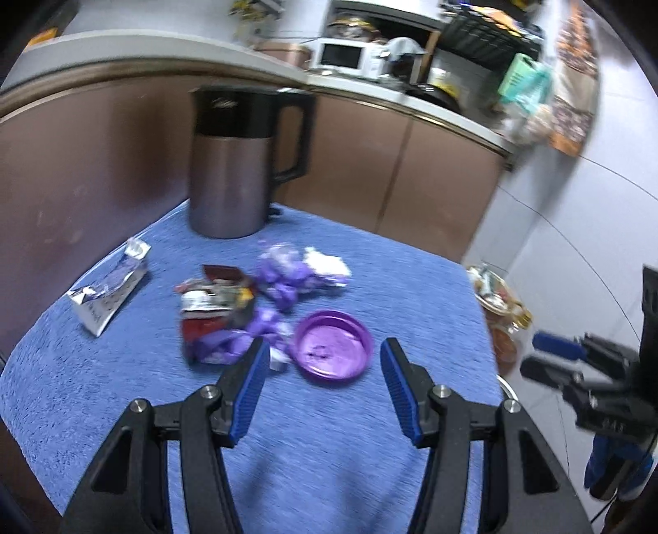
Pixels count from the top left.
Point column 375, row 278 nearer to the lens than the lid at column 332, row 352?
no
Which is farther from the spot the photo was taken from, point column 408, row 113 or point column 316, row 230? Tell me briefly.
That would be point column 408, row 113.
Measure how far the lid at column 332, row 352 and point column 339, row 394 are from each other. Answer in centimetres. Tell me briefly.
I get 5 cm.
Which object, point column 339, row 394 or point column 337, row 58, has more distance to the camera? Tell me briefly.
Point column 337, row 58 is the farther one.
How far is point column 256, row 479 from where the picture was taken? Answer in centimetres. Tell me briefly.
Depth: 15 cm.
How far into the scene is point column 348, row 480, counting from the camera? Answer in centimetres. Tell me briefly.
About 16 cm.
